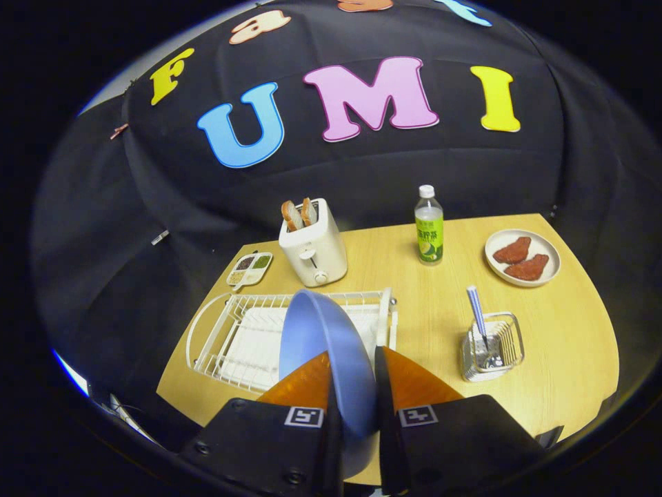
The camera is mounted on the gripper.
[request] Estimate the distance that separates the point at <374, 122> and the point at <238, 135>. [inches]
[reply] Somewhere around 17.5 in.
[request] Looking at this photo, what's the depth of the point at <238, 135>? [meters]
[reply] 0.626 m, roughly.
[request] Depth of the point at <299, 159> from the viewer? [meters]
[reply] Depth: 0.669 m.
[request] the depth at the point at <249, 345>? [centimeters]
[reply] About 47.0 cm.
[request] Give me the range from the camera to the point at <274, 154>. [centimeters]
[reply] It's about 66.5 cm away.
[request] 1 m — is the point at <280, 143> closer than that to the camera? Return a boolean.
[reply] True
